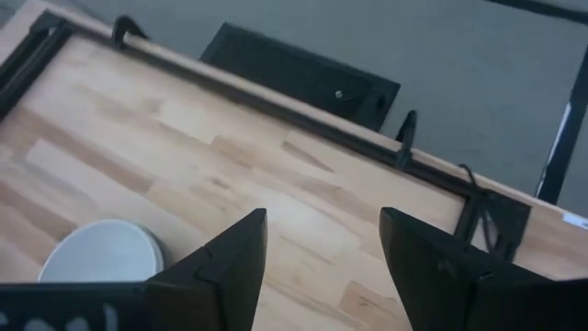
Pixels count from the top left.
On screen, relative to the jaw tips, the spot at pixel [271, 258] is lower.
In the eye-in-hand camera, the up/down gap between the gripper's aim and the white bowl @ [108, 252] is 0.188 m down.
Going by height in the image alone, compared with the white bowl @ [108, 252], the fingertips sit higher.
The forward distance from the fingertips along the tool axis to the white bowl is 0.232 m.
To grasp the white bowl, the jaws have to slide left.
